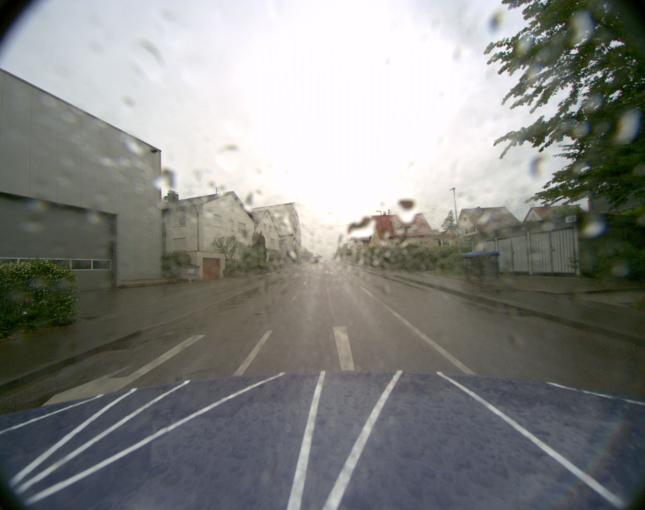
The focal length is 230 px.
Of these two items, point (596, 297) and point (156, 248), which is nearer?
point (596, 297)

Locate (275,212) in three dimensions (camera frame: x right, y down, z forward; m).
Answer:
(-12.82, -12.07, 60.71)

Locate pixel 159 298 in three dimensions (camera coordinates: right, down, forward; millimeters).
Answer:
(-7550, 1868, 10411)

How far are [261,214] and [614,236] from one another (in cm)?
4601

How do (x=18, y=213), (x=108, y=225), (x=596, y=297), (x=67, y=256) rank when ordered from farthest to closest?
(x=108, y=225) → (x=67, y=256) → (x=18, y=213) → (x=596, y=297)

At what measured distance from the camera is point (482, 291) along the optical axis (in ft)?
32.2

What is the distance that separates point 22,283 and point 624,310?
13.5 meters

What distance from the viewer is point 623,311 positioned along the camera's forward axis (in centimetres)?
524

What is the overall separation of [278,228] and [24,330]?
56.4m

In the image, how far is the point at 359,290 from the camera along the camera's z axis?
10809 mm

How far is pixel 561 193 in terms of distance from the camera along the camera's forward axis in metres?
6.80

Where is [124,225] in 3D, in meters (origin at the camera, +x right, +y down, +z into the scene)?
(-13.79, -2.22, 15.66)

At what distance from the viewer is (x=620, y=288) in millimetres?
6915

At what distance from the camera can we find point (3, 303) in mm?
4723

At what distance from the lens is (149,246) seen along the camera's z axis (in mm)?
17265

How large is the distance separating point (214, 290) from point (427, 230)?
41.0 m

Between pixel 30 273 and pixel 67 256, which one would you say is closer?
pixel 30 273

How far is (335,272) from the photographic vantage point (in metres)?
22.7

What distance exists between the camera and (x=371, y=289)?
10954 millimetres

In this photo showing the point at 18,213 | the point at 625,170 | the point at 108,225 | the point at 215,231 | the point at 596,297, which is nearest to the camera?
the point at 625,170

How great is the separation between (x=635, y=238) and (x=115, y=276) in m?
26.2

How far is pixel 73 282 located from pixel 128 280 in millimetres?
12221

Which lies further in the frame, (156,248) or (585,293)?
(156,248)
